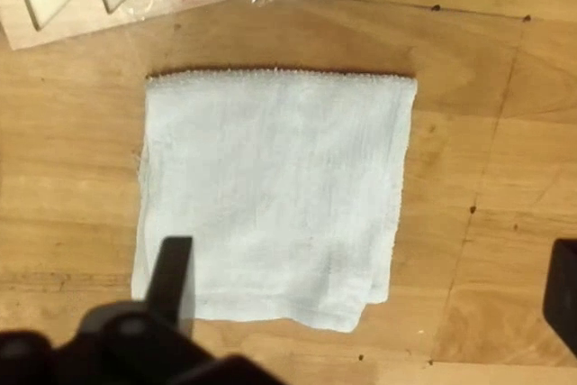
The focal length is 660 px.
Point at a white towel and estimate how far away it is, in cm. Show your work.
Pixel: (275, 144)
Opposite edges: (140, 184), (399, 206)
Span in pixels = sqrt((399 - 140)**2 + (206 - 184)**2) = 260 px
Real span ~ 20.2 cm
Depth = focal length * real span / span in pixels = 660 * 20.2 / 260 = 51.3 cm
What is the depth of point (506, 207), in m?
0.54
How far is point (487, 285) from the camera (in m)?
0.56
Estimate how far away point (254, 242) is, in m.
0.51
